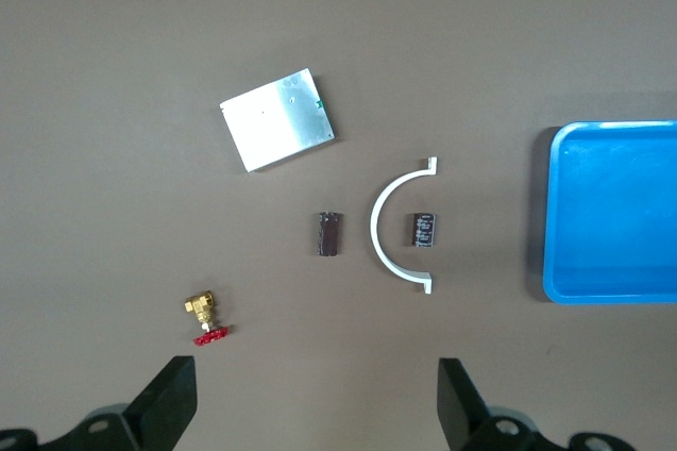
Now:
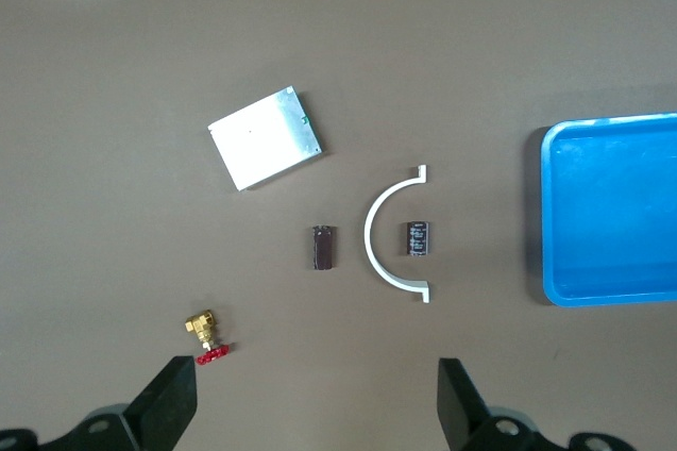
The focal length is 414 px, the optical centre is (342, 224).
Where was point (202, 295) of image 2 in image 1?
[203, 275]
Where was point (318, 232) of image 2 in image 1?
[325, 218]
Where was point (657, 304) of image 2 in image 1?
[649, 306]
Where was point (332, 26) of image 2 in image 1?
[351, 10]
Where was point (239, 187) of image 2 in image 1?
[248, 168]
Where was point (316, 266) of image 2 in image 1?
[320, 252]
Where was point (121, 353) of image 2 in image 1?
[117, 331]
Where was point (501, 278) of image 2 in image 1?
[502, 273]
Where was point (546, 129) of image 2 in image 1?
[557, 129]
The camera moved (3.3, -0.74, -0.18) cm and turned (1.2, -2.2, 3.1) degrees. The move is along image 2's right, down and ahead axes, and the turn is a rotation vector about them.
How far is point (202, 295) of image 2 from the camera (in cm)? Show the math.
Match in image 1: (203, 275)
Lens distortion: small
Corrected for the turn = (203, 275) rotated by (-1.2, 2.2, -3.1) degrees = (223, 290)
Parallax in x = 223 - 202 = 21 px
Pixels from centre = 223 - 342 = -119 px
Depth = (focal length × move right - pixels from centre × move ahead) / parallax = (414 × 3.3 - (-119) × (-0.18)) / 21 = (1366.2 - 21.42) / 21 = 1344.78 / 21 = 64.0 cm
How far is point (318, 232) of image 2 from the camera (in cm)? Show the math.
Match in image 1: (325, 218)
Lens distortion: small
Corrected for the turn = (325, 218) rotated by (-1.2, 2.2, -3.1) degrees = (341, 227)
Parallax in x = 341 - 318 = 23 px
Pixels from centre = 341 - 342 = -1 px
Depth = (focal length × move right - pixels from centre × move ahead) / parallax = (414 × 3.3 - (-1) × (-0.18)) / 23 = (1366.2 - 0.18) / 23 = 1366.02 / 23 = 59.4 cm
